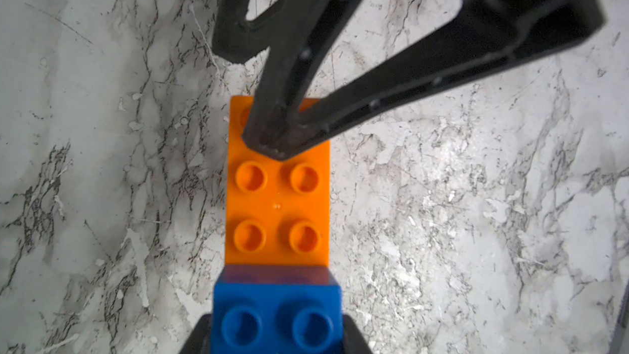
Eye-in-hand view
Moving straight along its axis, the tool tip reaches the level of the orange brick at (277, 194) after 1.8 cm.
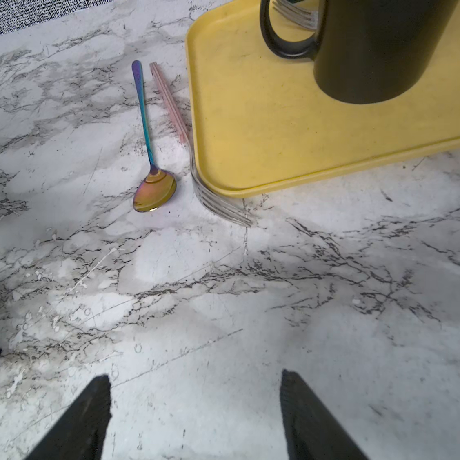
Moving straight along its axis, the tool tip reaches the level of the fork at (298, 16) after 26.1 cm.
